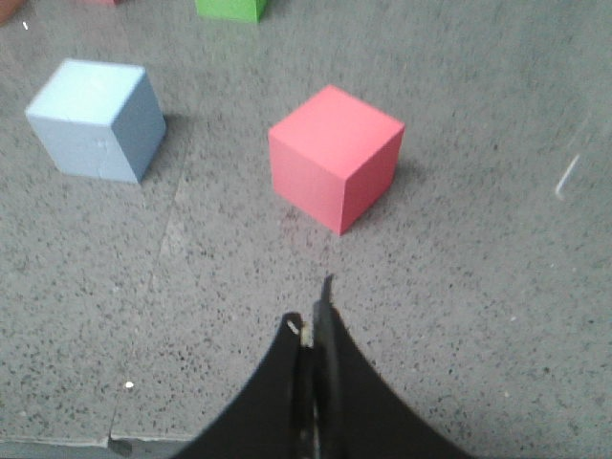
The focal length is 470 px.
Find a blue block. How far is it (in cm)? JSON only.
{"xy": [97, 119], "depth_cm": 29.5}
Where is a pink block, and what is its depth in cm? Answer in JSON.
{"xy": [335, 148], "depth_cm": 27.5}
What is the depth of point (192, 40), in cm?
44.1
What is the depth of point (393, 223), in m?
0.315
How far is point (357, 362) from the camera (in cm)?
8.8
